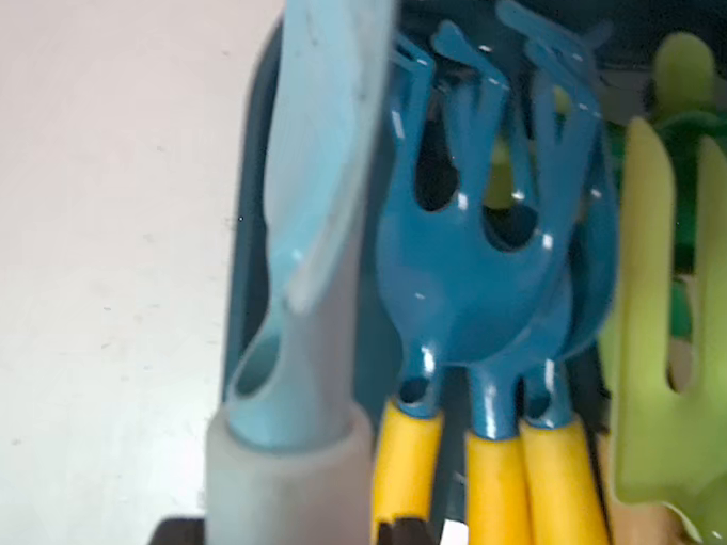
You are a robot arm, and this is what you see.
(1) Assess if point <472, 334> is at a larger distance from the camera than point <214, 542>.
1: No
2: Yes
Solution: 2
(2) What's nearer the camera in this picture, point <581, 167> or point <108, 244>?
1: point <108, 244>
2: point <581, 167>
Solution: 2
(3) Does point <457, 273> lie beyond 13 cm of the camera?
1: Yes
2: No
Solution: 1
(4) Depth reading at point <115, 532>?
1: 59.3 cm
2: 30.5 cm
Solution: 2
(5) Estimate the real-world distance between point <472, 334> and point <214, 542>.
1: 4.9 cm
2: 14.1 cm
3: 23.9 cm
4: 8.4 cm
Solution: 2
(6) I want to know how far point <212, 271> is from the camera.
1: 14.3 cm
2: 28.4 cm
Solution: 2
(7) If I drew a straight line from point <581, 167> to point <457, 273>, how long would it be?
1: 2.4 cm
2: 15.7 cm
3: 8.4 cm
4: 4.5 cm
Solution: 4
